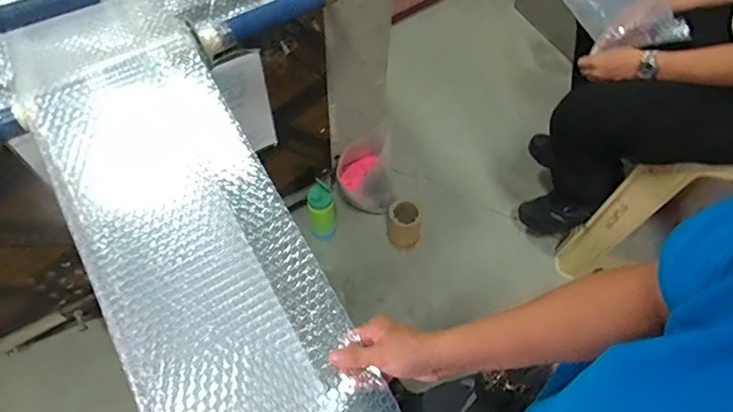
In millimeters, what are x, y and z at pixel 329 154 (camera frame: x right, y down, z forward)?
(-102, -141, 1295)

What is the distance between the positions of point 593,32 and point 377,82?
499 millimetres

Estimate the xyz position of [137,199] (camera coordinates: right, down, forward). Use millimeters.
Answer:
(-271, -9, 566)

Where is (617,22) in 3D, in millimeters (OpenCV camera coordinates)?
(532, -389, 1002)

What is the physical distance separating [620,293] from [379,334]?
230 millimetres

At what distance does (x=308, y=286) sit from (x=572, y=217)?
1.006 m

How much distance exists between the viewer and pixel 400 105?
169.4 centimetres

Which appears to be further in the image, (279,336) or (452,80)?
(452,80)

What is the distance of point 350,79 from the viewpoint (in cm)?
112.0

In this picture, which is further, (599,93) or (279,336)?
(599,93)

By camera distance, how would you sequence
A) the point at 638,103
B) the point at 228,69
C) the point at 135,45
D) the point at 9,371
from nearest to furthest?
the point at 135,45, the point at 228,69, the point at 638,103, the point at 9,371

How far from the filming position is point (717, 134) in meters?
0.942

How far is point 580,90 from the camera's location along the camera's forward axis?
3.321 ft

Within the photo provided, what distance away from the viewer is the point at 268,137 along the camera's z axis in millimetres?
1060

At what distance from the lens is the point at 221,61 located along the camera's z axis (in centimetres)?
85.6

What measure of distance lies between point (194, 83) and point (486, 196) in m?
1.189

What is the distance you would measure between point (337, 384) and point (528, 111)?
142.6cm

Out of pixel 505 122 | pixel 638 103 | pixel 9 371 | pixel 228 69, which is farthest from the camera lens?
pixel 505 122

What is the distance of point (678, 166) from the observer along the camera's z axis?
97.6 cm

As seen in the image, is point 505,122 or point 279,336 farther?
point 505,122

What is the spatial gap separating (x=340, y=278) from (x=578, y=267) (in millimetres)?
688

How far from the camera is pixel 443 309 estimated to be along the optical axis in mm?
1478

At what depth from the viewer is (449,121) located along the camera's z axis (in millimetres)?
1707
